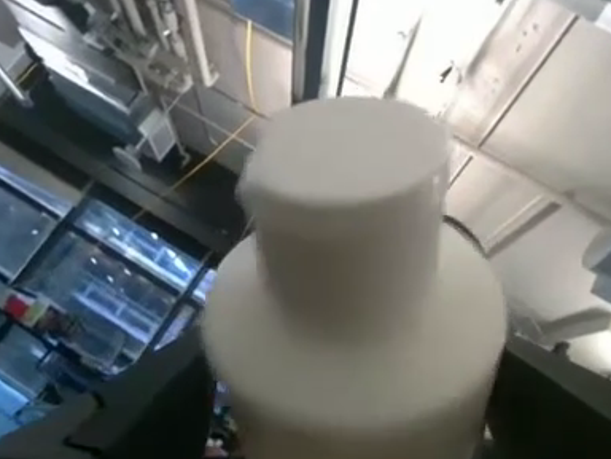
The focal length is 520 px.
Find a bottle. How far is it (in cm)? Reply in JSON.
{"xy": [346, 327], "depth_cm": 7.6}
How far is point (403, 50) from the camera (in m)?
2.606
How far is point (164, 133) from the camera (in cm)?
454.5
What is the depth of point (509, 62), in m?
2.364
